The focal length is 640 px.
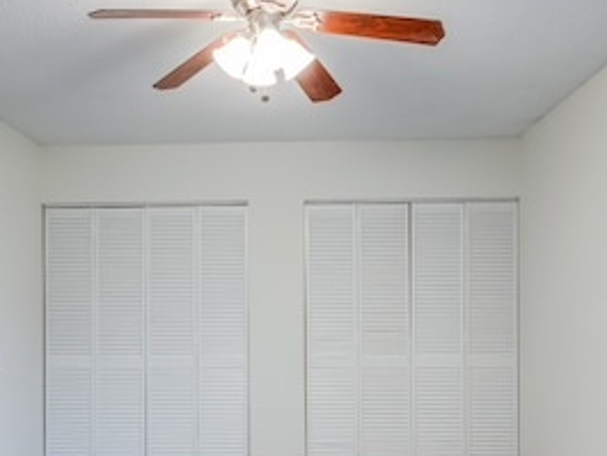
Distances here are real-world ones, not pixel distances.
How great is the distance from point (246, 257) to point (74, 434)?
1.77 meters

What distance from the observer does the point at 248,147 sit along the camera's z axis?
468 centimetres

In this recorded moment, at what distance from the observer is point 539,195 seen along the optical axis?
4.41 m

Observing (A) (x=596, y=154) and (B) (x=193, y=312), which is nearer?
(A) (x=596, y=154)

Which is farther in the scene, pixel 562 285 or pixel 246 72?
pixel 562 285

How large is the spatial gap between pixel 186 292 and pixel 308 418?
49.1 inches

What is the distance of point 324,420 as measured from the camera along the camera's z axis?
176 inches

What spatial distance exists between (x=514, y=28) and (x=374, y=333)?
7.45 ft

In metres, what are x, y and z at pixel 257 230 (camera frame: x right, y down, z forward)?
(-0.34, 0.04, 4.61)

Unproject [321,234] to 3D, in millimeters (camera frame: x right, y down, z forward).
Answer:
(111, 72, 4656)

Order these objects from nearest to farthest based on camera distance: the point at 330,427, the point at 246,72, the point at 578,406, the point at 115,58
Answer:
the point at 246,72
the point at 115,58
the point at 578,406
the point at 330,427

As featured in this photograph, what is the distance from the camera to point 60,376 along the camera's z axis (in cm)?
440

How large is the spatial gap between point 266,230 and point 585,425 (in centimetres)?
234

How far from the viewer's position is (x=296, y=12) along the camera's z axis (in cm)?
232

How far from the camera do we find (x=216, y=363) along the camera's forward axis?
448cm

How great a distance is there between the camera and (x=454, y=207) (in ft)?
15.5

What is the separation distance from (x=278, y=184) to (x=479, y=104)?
4.69 ft

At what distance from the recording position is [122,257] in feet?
14.9

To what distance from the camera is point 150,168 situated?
182 inches

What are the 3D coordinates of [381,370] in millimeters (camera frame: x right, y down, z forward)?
(536, 1023, 4540)

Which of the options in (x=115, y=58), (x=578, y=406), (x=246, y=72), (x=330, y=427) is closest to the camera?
(x=246, y=72)

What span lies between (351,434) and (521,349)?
1.31m
